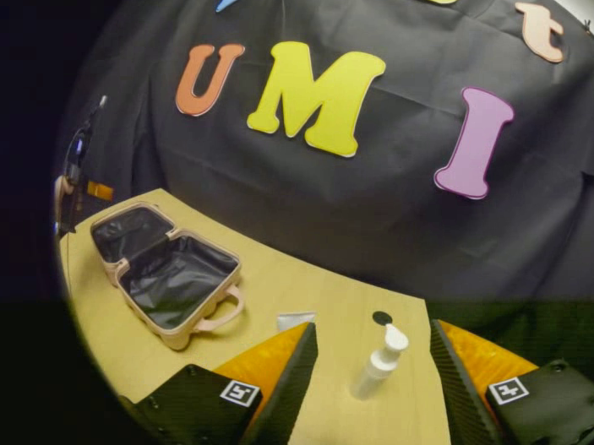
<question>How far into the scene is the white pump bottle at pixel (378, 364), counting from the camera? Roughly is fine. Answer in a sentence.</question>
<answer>The camera is separated from the white pump bottle at pixel (378, 364) by 35 centimetres.</answer>
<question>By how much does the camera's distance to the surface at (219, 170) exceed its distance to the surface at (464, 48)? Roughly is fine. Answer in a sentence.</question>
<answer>Along the optical axis, the surface at (219, 170) is offset behind the surface at (464, 48) by 34 centimetres.</answer>
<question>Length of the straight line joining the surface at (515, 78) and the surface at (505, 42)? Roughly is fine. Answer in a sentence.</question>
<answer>The vector from the surface at (515, 78) to the surface at (505, 42) has a length of 14 centimetres.</answer>
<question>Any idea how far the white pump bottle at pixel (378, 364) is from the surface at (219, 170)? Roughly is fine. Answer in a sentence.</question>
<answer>Measured point to point, the white pump bottle at pixel (378, 364) and the surface at (219, 170) are 75 centimetres apart.</answer>
